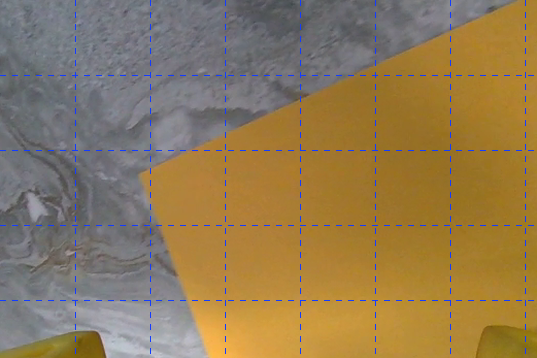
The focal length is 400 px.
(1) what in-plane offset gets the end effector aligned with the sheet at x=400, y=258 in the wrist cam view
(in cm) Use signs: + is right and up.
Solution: [3, 0]
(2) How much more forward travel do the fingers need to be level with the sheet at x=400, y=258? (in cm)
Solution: 4
